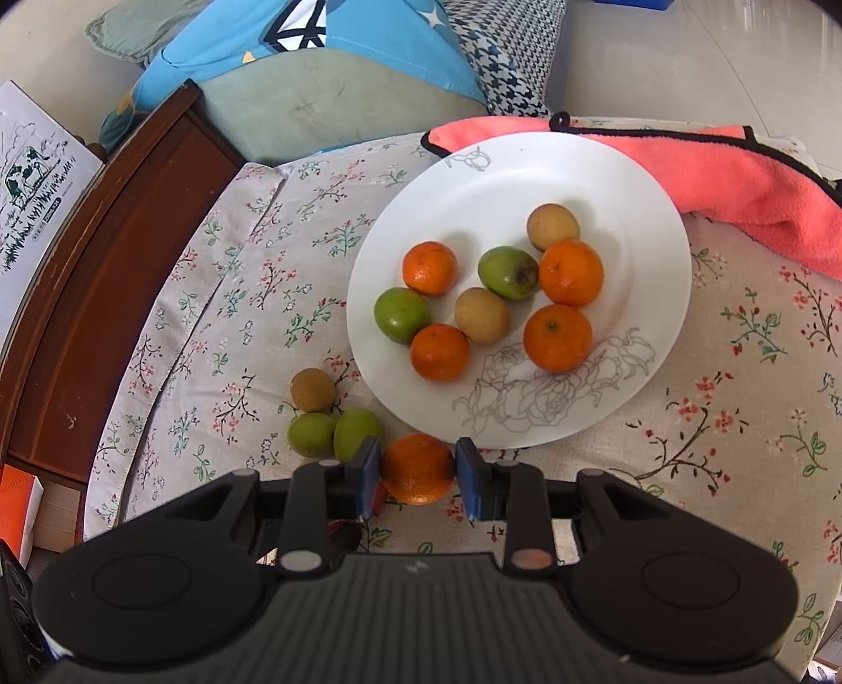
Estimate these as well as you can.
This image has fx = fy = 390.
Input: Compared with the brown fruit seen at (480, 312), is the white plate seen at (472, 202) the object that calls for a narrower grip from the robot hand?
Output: no
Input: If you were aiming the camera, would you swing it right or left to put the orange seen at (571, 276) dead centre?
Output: right
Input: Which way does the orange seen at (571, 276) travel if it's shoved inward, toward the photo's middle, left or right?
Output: left
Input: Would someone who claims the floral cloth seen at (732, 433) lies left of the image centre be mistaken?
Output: yes
